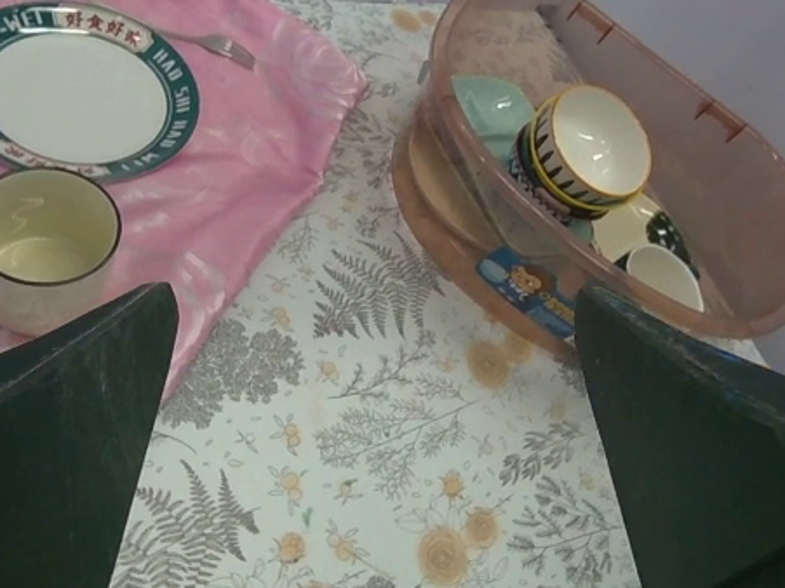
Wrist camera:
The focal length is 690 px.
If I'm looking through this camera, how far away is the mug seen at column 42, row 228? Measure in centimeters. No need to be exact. 48
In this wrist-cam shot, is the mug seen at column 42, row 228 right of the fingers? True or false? False.
